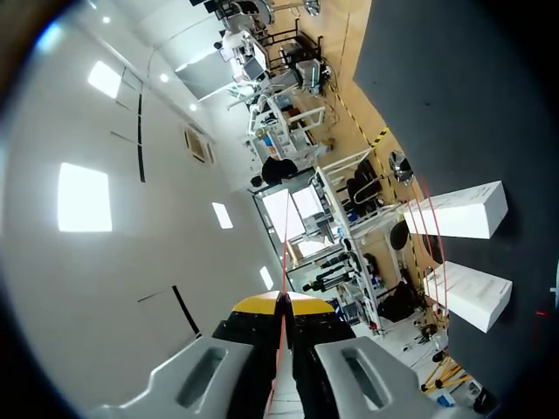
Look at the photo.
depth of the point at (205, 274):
2342 mm
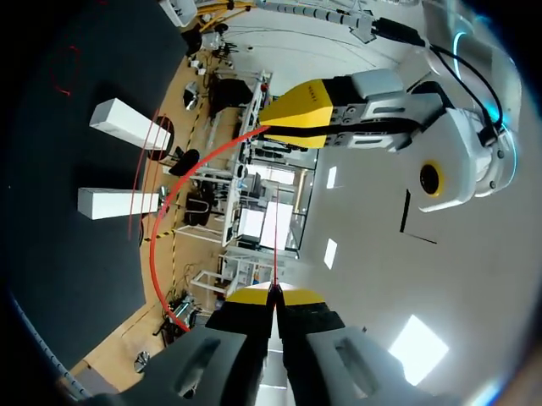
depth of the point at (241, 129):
1939 mm
